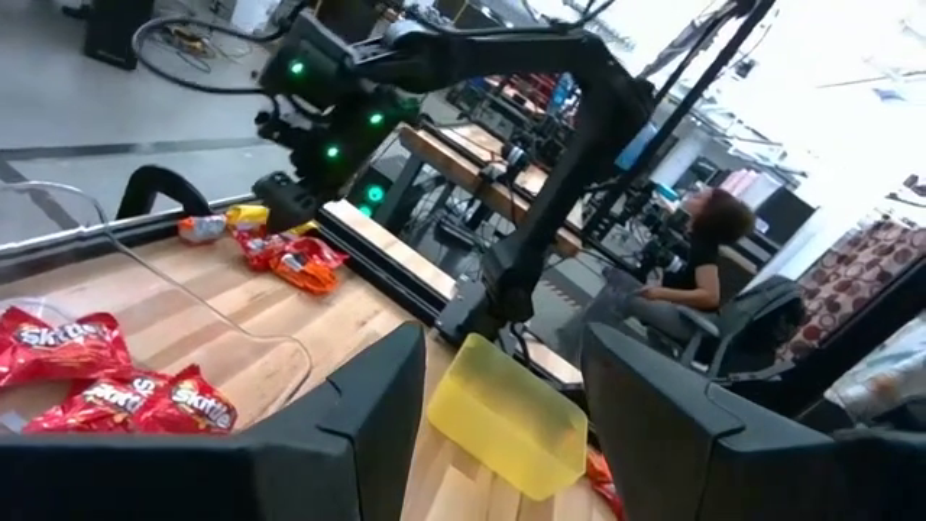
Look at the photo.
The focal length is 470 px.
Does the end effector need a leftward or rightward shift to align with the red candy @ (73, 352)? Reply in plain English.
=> Hmm, left.
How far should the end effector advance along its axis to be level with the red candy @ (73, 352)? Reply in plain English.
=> Roughly 20.6 centimetres.
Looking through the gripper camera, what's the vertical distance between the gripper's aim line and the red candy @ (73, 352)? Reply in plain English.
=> 12.5 centimetres down in the tool frame.
